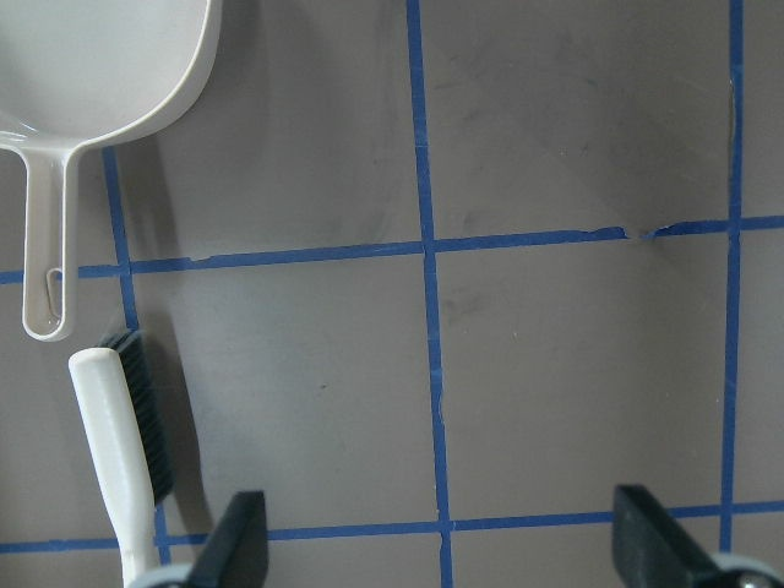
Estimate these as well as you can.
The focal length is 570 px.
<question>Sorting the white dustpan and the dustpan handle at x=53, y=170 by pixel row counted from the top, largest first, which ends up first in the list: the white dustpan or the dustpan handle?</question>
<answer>The dustpan handle.</answer>
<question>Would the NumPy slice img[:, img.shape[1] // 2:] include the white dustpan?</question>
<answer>No.</answer>
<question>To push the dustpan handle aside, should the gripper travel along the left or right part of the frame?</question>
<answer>Left.</answer>
